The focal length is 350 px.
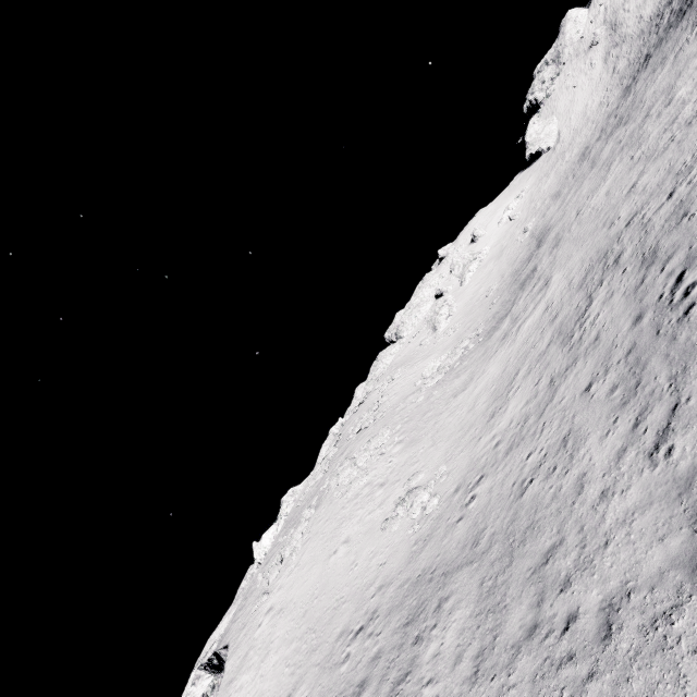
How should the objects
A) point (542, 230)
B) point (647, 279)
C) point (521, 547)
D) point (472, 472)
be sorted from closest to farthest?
point (521, 547), point (647, 279), point (472, 472), point (542, 230)

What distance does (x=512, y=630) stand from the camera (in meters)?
9.15

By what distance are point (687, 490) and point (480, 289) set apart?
54824 mm

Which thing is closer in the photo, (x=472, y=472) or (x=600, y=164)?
(x=472, y=472)

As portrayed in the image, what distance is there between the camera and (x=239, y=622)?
3042 cm

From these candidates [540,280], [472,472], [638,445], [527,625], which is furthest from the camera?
[540,280]

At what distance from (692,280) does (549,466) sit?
781cm

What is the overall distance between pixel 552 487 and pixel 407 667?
25.7 ft

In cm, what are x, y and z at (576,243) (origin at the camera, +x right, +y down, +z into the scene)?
(1838, -847, 2808)

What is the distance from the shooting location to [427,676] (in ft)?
35.1

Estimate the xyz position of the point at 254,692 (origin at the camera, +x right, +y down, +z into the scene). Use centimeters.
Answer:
(-553, 2018, 2047)

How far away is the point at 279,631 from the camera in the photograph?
23.2 meters

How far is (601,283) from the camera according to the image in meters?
18.5

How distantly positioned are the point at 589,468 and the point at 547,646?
16.2 feet

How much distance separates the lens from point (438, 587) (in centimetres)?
1355

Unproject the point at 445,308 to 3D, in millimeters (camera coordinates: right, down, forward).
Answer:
(17043, -6951, 60938)

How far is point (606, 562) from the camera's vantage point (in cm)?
799

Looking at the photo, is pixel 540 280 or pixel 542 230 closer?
pixel 540 280

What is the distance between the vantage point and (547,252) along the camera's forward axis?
121 ft

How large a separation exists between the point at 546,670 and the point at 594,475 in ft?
16.7

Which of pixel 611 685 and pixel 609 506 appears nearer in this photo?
pixel 611 685

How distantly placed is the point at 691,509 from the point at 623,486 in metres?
1.92

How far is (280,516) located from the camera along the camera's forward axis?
46000mm
